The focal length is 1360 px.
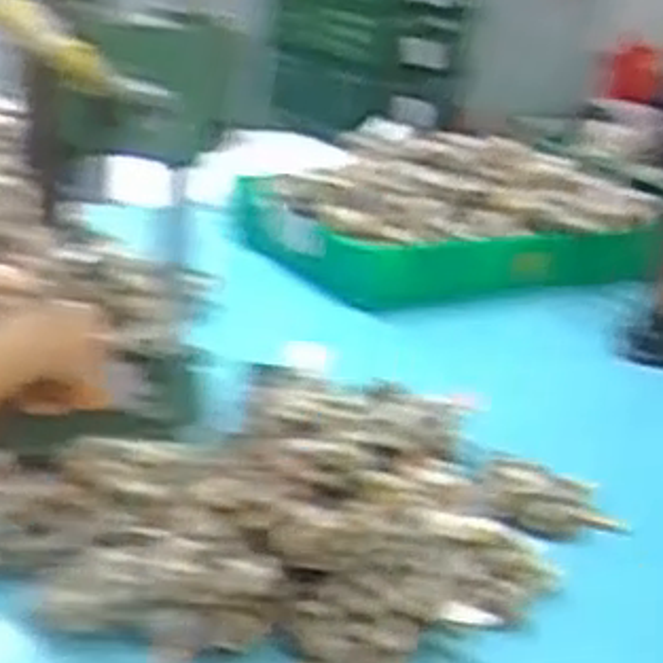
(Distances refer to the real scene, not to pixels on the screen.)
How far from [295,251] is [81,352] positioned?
78.2cm

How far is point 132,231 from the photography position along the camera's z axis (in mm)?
1429

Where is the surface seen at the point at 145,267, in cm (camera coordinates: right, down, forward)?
(-19.4, -6.5, 144.0)

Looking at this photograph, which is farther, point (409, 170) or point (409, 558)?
point (409, 170)

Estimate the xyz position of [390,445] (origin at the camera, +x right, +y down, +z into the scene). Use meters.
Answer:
(0.046, 0.089, 1.054)

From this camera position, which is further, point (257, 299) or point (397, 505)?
point (257, 299)

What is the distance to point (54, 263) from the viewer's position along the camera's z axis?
1412 millimetres

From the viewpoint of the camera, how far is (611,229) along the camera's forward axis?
1978 millimetres

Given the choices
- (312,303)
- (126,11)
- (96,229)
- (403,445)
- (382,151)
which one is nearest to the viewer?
(403,445)

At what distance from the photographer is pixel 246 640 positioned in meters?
0.928

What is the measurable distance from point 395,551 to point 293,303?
92.2 cm

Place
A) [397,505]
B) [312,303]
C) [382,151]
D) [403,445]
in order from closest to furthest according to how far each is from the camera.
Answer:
[397,505]
[403,445]
[312,303]
[382,151]

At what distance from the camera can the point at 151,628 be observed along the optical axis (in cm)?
91.3

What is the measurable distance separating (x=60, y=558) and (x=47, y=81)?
16.41 inches

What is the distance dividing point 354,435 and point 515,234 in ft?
2.876

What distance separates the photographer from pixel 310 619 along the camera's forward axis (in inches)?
37.08

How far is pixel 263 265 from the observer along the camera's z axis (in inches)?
74.03

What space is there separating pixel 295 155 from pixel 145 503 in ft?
4.011

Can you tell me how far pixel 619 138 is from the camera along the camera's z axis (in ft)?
8.070

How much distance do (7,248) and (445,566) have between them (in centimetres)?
66.8

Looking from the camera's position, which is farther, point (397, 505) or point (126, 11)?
point (126, 11)

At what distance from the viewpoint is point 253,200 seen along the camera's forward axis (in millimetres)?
1920

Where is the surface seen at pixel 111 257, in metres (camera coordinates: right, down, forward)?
(-0.229, -0.076, 1.438)
